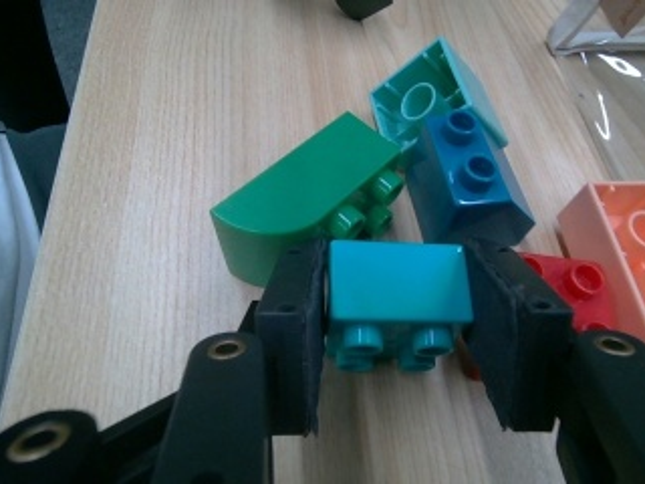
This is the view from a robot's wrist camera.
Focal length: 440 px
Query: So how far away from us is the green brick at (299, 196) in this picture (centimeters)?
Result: ~10.7 cm.
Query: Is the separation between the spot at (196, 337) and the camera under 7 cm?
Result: No.
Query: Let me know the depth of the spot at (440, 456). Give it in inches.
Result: ~4.3 in.
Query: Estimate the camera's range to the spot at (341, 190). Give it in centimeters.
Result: ~10.8 cm.
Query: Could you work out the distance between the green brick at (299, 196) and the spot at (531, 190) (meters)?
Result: ~0.090 m.
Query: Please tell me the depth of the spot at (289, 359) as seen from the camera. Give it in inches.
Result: ~2.7 in.
